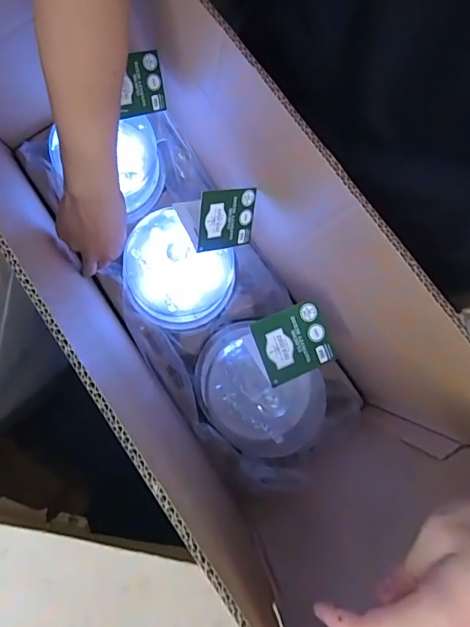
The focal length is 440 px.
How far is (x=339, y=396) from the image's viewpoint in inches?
23.58

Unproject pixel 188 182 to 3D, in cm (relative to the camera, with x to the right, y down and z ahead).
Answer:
(-7.0, -19.1, 57.5)

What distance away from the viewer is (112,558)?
1.876 ft

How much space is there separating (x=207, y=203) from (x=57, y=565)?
47.0 cm

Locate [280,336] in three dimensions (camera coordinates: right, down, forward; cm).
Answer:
(3.6, 1.1, 43.2)

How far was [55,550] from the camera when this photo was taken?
1.834 feet

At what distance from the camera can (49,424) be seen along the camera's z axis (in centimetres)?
101.9

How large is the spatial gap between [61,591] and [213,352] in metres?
0.33

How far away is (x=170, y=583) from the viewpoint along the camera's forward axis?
582mm

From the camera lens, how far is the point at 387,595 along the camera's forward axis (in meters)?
0.31

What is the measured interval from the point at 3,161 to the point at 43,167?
57 mm

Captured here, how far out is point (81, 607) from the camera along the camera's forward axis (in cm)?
56.6

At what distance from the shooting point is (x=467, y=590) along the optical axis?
0.27 m

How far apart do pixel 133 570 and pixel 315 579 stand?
28.0cm

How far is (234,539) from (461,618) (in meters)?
0.26

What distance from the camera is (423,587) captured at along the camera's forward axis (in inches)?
10.95

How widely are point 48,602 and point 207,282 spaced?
426 mm

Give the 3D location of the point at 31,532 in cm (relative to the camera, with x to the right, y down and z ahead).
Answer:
(-25.7, 25.4, 55.6)
